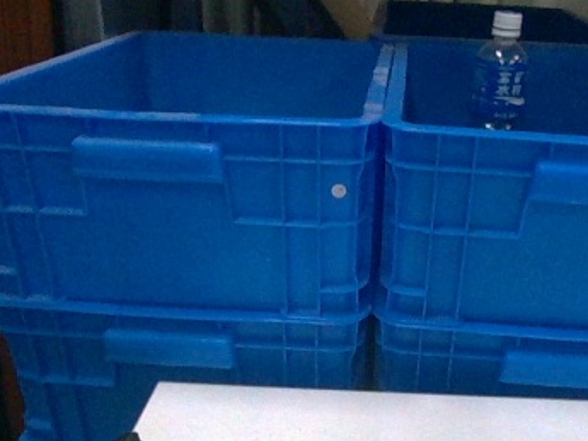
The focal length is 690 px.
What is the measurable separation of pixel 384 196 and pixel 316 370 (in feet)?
0.503

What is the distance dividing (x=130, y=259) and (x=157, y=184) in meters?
0.069

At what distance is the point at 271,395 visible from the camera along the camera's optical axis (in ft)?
1.760

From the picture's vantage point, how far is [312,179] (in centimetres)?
49.7

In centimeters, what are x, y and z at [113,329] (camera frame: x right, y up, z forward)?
(-14.3, -8.8, 56.4)

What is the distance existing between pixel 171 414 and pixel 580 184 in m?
0.341

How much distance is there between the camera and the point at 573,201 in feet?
1.520

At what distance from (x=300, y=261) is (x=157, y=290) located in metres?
0.116

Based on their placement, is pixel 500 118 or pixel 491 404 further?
pixel 500 118

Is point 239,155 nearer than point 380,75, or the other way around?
point 239,155

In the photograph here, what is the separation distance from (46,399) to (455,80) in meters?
0.584

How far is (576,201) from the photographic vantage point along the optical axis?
463 mm

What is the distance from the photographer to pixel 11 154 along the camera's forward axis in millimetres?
521

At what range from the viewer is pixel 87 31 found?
83.0 cm

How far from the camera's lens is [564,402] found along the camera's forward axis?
51.3 cm

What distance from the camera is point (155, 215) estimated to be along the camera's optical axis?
1.717 ft

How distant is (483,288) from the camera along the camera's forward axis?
1.702ft

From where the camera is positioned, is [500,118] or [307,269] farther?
[500,118]

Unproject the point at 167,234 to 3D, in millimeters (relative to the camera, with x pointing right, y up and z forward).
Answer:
(-92, -11, 528)

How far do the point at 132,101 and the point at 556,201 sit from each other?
0.553 metres

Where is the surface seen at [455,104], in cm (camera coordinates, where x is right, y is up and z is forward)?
(20.3, 14.5, 86.8)
